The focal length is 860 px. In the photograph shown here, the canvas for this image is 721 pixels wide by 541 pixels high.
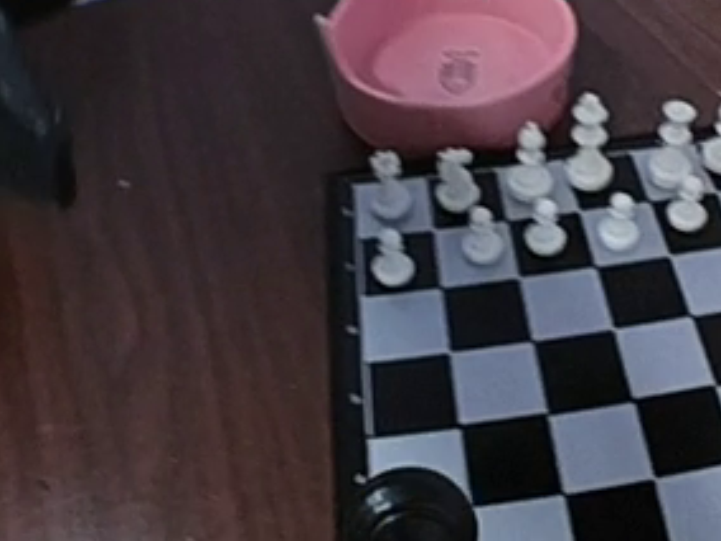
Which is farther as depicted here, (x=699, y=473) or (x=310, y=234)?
(x=310, y=234)

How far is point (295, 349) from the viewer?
354mm

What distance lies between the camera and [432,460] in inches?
11.64

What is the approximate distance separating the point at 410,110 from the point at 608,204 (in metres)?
0.099

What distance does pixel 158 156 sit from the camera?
0.445 meters

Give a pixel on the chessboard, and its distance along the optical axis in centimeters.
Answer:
[707,397], 29.4 centimeters

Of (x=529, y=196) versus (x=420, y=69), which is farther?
(x=420, y=69)

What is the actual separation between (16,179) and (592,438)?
0.233 metres

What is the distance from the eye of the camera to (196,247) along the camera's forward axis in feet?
1.305

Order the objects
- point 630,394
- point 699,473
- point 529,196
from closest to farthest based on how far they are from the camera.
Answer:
point 699,473 < point 630,394 < point 529,196

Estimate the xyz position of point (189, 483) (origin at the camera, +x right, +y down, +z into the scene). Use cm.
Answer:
(-6.5, 8.2, 32.0)

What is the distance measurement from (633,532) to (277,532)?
12.4 cm

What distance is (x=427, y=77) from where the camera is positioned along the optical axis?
443mm

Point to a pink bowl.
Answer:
(440,100)

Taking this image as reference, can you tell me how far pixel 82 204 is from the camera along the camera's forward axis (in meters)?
0.428

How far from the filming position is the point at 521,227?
35.8 centimetres

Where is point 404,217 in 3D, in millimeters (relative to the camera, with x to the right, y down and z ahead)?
(19, -23, 371)

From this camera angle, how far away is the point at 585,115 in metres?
0.342

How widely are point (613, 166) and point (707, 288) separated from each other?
0.078 metres
